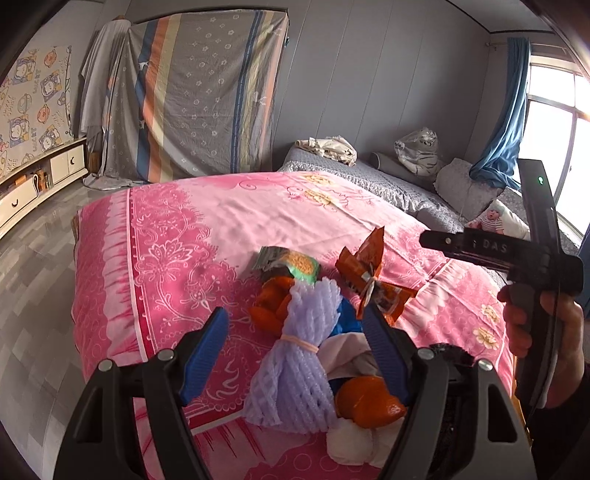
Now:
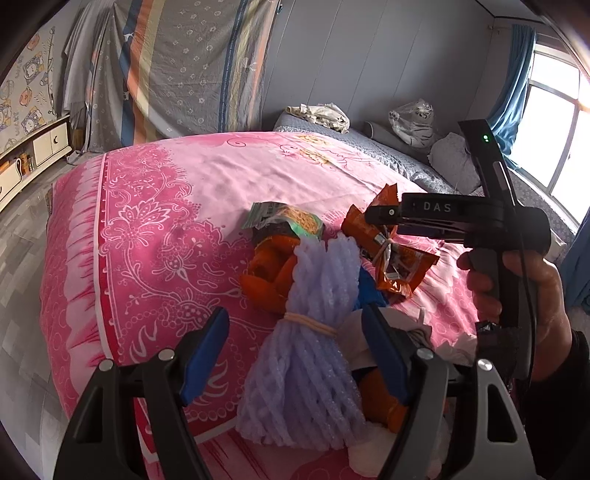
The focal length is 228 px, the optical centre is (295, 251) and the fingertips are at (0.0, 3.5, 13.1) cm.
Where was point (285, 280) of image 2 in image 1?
[283, 311]
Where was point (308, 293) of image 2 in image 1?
[297, 321]
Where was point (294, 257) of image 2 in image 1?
[289, 295]
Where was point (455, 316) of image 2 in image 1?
[435, 340]
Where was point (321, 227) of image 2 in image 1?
[317, 267]
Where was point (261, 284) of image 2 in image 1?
[265, 313]
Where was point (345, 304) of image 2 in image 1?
[323, 330]
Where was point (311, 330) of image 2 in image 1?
[298, 346]
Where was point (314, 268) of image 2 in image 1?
[303, 303]
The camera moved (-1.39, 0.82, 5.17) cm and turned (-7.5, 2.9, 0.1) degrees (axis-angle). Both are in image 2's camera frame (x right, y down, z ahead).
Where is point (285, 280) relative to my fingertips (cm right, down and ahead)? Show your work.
Same point in image 1: (283, 311)
Lens distortion: small
With the camera's turn undone = (283, 311) rotated by (7.5, -2.9, -0.1) degrees = (272, 280)
Parallax in x = 272 - 285 = -13 px
Pixels from centre = 272 - 295 = -23 px
Depth = (focal length * move right - pixels from centre * move ahead) / parallax = (228 * (-1.39) - (-23) * 5.17) / (-13) = (-316.92 - (-118.91)) / (-13) = -198.01 / (-13) = 15.2 cm
Right of the camera = (x - centre x) * depth / focal length = (285 - 295) * 15.2 / 228 = -0.7 cm
Down from the camera = (y - centre y) * depth / focal length = (280 - 251) * 15.2 / 228 = 1.9 cm
From the fingertips = (right, down, depth) - fingertips = (-0.7, 1.9, 15.2) - (0.0, 3.5, 13.1) = (-0.7, -1.6, 2.1) cm
Would closing now pinch that exact spot? no
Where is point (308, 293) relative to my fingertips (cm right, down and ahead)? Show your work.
Same point in image 1: (297, 321)
Lens distortion: small
With the camera's turn undone = (297, 321) rotated by (7.5, -2.9, -0.1) degrees = (286, 289)
Parallax in x = 286 - 308 = -22 px
Pixels from centre = 286 - 295 = -9 px
Depth = (focal length * move right - pixels from centre * move ahead) / parallax = (228 * (-1.39) - (-9) * 5.17) / (-22) = (-316.92 - (-46.53)) / (-22) = -270.39 / (-22) = 12.3 cm
Right of the camera = (x - centre x) * depth / focal length = (308 - 295) * 12.3 / 228 = 0.7 cm
Down from the camera = (y - centre y) * depth / focal length = (293 - 251) * 12.3 / 228 = 2.3 cm
From the fingertips = (right, down, depth) - fingertips = (0.7, 2.3, 12.3) - (0.0, 3.5, 13.1) = (0.7, -1.2, -0.8) cm
Would closing now pinch that exact spot? maybe
